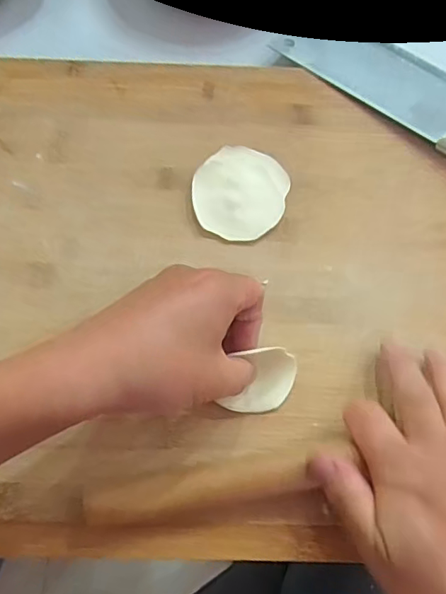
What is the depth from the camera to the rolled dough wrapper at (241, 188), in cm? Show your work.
Opposite edges: (190, 190), (290, 190)
True span parallel to the image plane ≈ 7.8 cm
Span in pixels = 290 - 190 = 100 px
Focal length ≈ 520 px
Distance from the camera = focal length * true span / span in pixels = 520 * 7.8 / 100 = 40.6 cm
